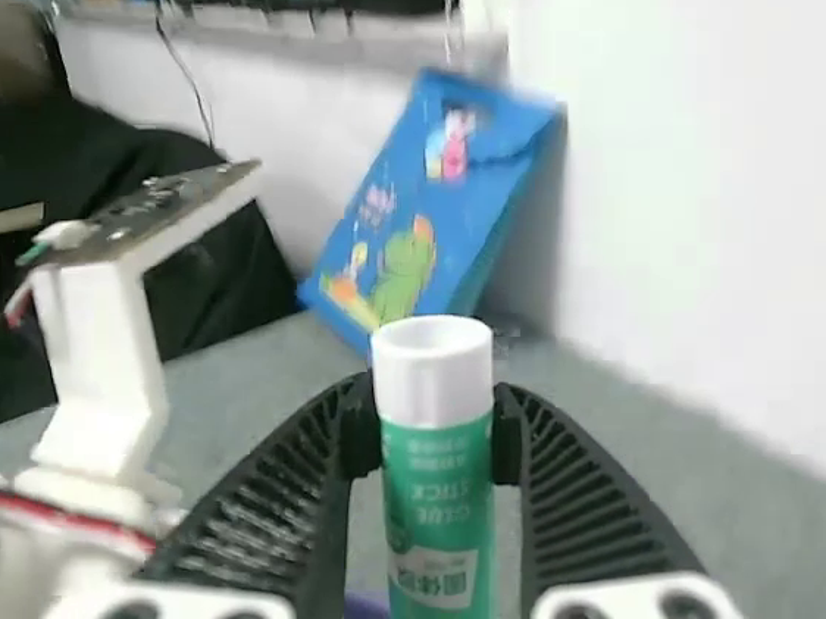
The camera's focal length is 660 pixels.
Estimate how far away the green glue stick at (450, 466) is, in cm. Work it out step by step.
Real size ~ 2.0 cm
Opposite edges: (382, 468), (491, 466)
Size in pixels = sqrt((491 - 382)**2 + (468 - 466)**2) = 109 px
Depth = focal length * real size / size in pixels = 660 * 2.0 / 109 = 12.1 cm
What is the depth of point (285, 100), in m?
1.005
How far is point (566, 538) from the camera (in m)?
0.092
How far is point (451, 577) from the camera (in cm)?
12.3
